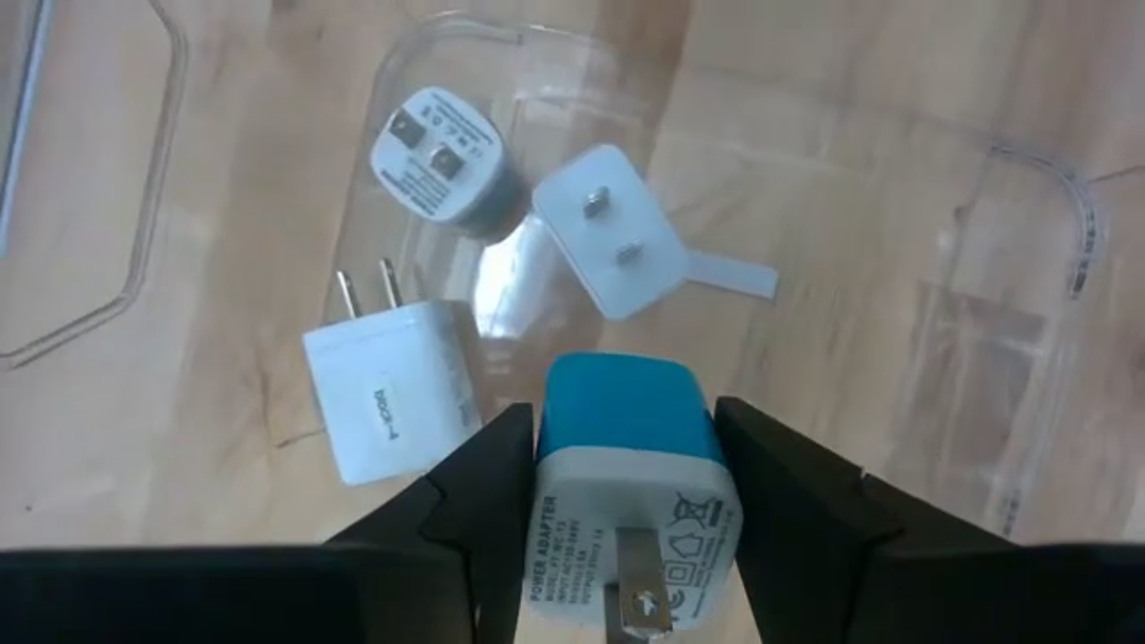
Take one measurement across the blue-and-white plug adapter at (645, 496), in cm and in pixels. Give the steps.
Actual span ≈ 2.9 cm
Endpoints: (537, 485), (740, 506)
Span in pixels = √((740 - 537)² + (506 - 485)²) = 204 px
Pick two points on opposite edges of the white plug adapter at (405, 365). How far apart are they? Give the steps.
Actual span ≈ 4.2 cm
Endpoints: (316, 388), (462, 351)
Span in pixels = √((462 - 316)² + (388 - 351)²) = 151 px
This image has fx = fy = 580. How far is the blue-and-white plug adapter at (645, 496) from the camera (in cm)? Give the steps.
Distance = focal length × actual span / span in pixels = 580 × 2.9 / 204 = 8.2 cm
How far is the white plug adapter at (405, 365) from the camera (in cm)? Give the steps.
Distance = focal length × actual span / span in pixels = 580 × 4.2 / 151 = 16.1 cm
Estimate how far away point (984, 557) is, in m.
0.043
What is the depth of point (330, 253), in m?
0.193
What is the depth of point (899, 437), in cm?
18.8
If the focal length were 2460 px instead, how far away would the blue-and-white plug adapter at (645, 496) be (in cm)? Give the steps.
Distance = focal length × actual span / span in pixels = 2460 × 2.9 / 204 = 35.0 cm
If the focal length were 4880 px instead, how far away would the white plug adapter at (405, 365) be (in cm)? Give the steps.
Distance = focal length × actual span / span in pixels = 4880 × 4.2 / 151 = 135.7 cm
